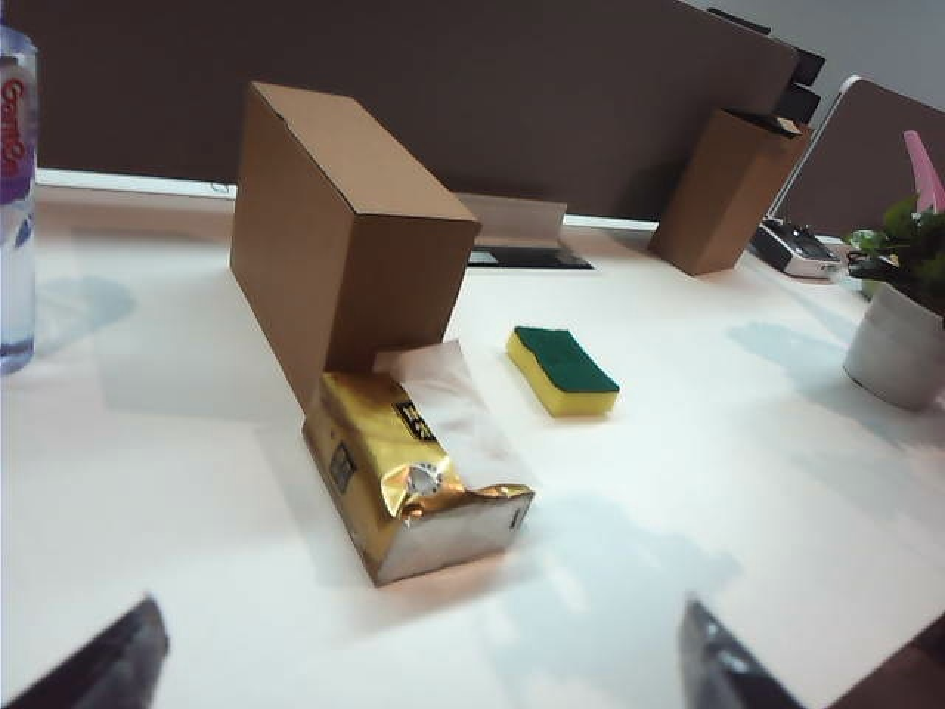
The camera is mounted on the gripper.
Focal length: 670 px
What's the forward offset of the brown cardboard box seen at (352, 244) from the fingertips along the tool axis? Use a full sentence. The approach depth from the fingertips to the brown cardboard box seen at (352, 244) is about 0.327m.
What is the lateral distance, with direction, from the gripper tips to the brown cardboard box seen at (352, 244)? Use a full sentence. Seen from the wrist camera, the brown cardboard box seen at (352, 244) is offset from the fingertips by 0.076m left.
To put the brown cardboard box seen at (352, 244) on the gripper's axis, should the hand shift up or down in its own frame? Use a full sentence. For pointing at the brown cardboard box seen at (352, 244), the required vertical shift in the gripper frame is down.
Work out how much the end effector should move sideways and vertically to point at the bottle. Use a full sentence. The lateral and vertical move bringing the gripper in line with the bottle is 0.232m left and 0.050m up.
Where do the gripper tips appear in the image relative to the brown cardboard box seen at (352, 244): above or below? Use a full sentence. In the image, the gripper tips are below the brown cardboard box seen at (352, 244).
